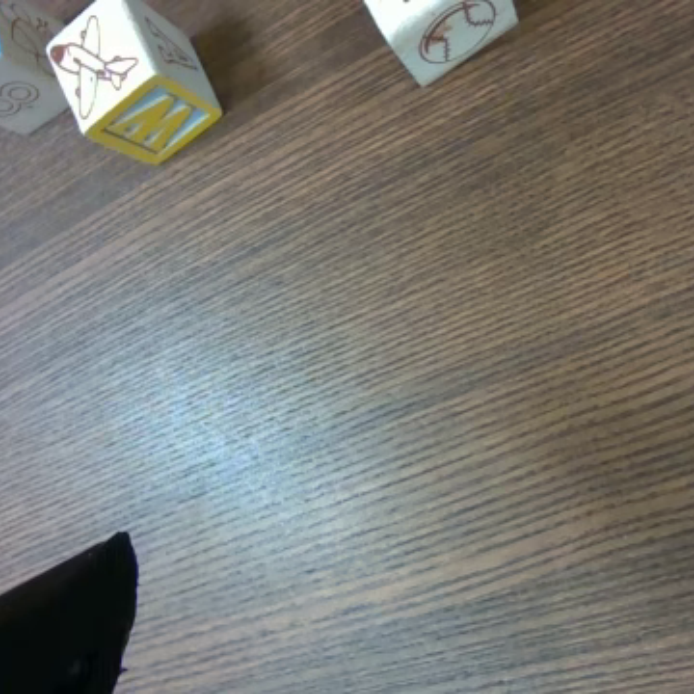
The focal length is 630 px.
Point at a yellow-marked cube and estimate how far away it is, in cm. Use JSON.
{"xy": [124, 58], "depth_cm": 17.0}
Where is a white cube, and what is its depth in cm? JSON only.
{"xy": [436, 29], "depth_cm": 15.4}
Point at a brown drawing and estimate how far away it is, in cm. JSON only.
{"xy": [78, 58], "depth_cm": 17.4}
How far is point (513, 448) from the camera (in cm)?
16.4
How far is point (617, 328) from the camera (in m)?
0.157
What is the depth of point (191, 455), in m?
0.194
